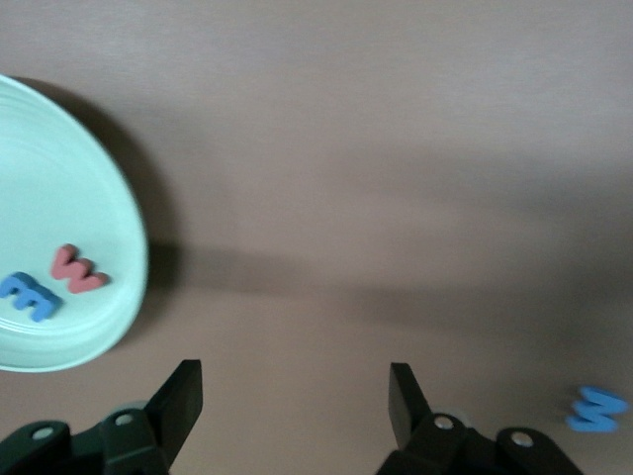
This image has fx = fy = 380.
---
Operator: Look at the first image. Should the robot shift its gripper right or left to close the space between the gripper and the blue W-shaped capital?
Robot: Right.
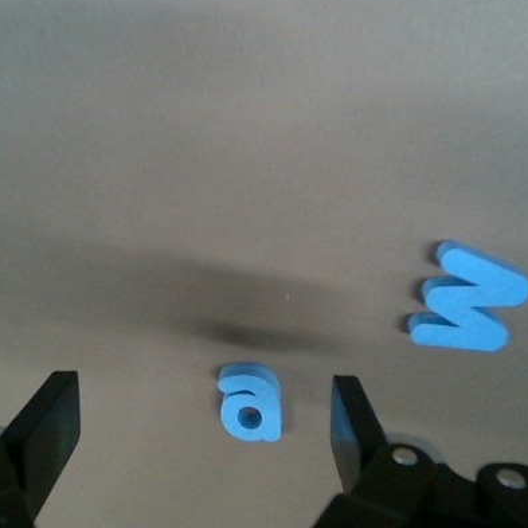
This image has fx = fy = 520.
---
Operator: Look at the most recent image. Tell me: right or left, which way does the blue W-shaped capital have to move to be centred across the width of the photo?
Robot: Left.
